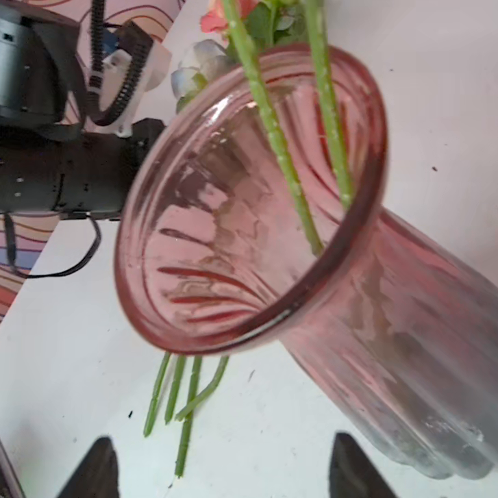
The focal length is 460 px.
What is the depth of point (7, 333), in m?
0.640
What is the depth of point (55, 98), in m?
0.284
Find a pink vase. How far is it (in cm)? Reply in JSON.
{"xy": [215, 203], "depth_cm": 17.6}
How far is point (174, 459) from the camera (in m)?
0.366
